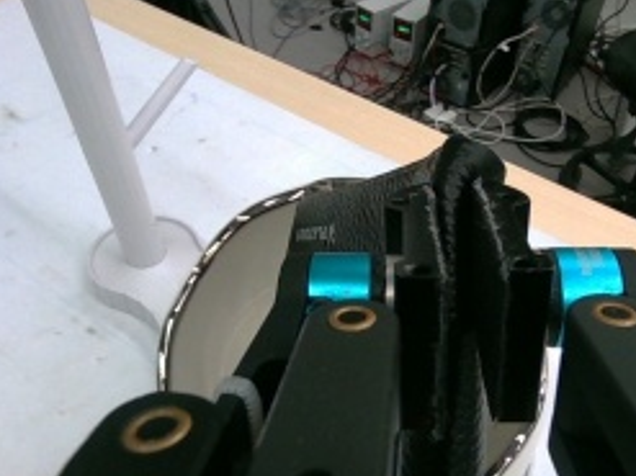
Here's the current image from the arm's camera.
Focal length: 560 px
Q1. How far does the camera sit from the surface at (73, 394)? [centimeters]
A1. Close to 27.5 cm.

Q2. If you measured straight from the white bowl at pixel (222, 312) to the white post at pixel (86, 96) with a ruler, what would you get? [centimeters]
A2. About 10.8 cm apart.

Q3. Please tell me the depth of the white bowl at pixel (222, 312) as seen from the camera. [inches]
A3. About 8.4 in.

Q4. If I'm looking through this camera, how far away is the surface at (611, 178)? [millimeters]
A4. I'd estimate 1186 mm.

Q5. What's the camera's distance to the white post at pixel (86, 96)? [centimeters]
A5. Estimated at 24.6 cm.

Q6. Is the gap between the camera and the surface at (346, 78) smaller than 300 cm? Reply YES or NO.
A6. YES

